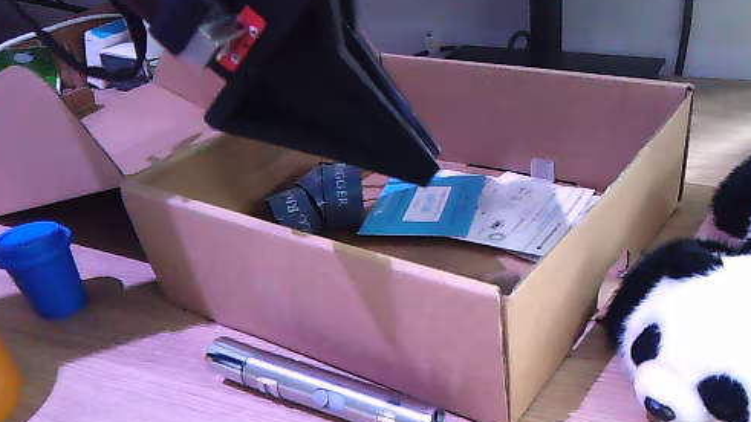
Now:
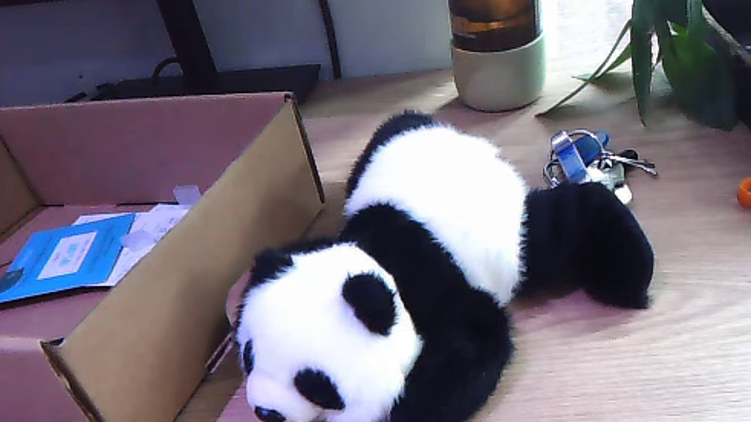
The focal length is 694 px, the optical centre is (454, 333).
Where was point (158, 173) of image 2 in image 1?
[519, 142]
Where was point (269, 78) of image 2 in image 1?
[615, 65]
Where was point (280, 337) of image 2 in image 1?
[698, 336]
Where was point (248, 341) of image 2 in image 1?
[649, 331]
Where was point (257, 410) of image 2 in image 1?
[647, 401]
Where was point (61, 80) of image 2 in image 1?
[410, 37]
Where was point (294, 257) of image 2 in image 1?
[722, 257]
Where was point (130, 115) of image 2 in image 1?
[517, 83]
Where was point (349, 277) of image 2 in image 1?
out of view
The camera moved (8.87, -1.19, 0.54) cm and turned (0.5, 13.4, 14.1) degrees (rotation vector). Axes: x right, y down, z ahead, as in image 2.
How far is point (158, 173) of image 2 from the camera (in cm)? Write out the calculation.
Same point in image 1: (519, 142)
Lens distortion: small
Without the rotation = (519, 142) rotated by (-0.5, -13.4, -14.1) degrees = (309, 156)
Disparity in x = 309 - 158 = 151 px
Pixels from centre = 309 - 454 = -145 px
Depth = (focal length * move right - pixels from centre * move ahead) / disparity = (694 * 8.87 - (-145) * 0.54) / 151 = (6155.78 - (-78.3)) / 151 = 6234.08 / 151 = 41.3 cm
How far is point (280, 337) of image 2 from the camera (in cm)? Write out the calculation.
Same point in image 1: (698, 336)
Lens distortion: small
Without the rotation = (698, 336) rotated by (-0.5, -13.4, -14.1) degrees = (523, 305)
Disparity in x = 523 - 280 = 243 px
Pixels from centre = 523 - 454 = 69 px
Depth = (focal length * move right - pixels from centre * move ahead) / disparity = (694 * 8.87 - 69 * 0.54) / 243 = (6155.78 - 37.26) / 243 = 6118.52 / 243 = 25.2 cm
